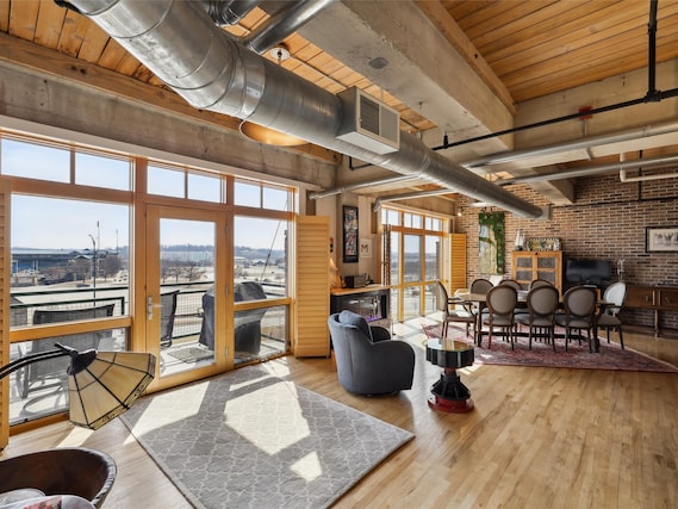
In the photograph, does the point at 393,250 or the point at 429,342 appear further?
the point at 393,250

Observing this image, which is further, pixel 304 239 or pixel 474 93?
pixel 304 239

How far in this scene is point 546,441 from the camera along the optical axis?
9.03 ft

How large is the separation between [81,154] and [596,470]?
4978mm

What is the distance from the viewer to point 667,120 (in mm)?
2794

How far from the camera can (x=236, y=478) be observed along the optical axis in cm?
233

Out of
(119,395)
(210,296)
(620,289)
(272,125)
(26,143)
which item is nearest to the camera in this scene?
(119,395)

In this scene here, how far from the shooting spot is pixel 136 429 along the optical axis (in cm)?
296

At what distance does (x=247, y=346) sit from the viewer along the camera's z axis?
4687 mm

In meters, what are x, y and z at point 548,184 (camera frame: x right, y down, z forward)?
(3.45, -1.16, 5.64)

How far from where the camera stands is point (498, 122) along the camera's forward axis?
320cm

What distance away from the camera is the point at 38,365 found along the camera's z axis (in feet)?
10.4

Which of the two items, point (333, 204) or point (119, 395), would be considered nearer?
point (119, 395)

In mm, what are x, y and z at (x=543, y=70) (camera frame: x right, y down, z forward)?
(1703, -1525, 2851)

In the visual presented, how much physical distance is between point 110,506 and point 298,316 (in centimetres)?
300

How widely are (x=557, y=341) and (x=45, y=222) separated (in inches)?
284

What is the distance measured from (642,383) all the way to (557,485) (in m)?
2.73

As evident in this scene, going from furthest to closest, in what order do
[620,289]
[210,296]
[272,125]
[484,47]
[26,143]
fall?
[620,289] → [210,296] → [26,143] → [484,47] → [272,125]

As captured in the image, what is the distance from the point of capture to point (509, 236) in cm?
836

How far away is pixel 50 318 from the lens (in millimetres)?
3149

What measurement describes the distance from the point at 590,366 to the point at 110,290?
19.2 feet

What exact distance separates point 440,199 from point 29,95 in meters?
7.54

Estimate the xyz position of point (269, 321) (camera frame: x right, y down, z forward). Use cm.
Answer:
(-99, 96, 498)
